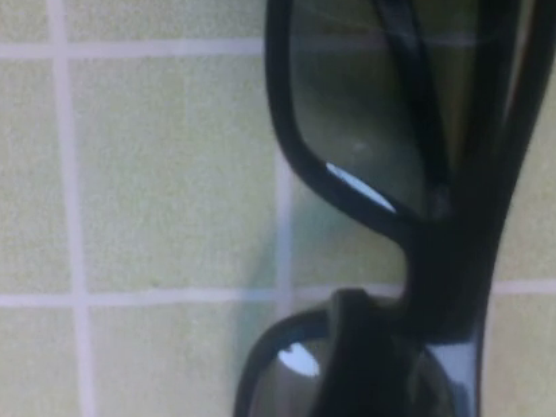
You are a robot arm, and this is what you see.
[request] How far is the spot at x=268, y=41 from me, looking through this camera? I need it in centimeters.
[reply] 15.6 centimetres
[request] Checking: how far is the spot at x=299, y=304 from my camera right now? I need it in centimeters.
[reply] 17.3 centimetres
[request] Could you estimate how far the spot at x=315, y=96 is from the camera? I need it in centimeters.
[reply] 15.9 centimetres
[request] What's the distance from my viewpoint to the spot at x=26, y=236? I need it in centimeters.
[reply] 16.5 centimetres
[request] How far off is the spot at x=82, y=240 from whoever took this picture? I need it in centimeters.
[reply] 16.6 centimetres
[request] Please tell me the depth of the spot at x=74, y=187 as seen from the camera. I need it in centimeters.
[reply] 16.2 centimetres
